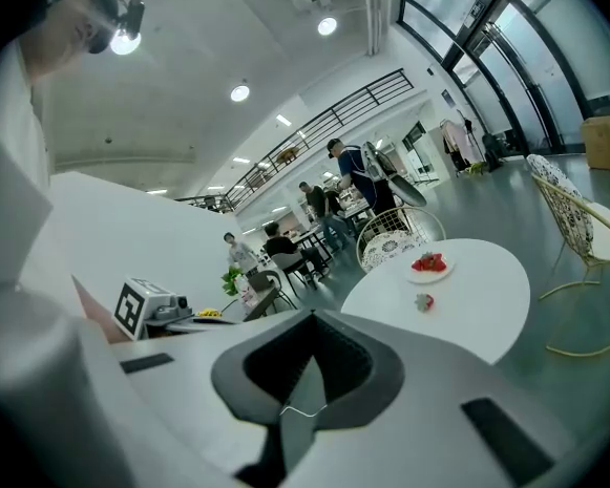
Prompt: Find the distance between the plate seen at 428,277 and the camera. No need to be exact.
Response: approx. 0.3 meters

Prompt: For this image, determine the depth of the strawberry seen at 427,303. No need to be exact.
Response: approx. 0.3 meters

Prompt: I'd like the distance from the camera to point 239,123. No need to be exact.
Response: approx. 4.0 meters

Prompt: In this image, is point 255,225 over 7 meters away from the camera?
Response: no

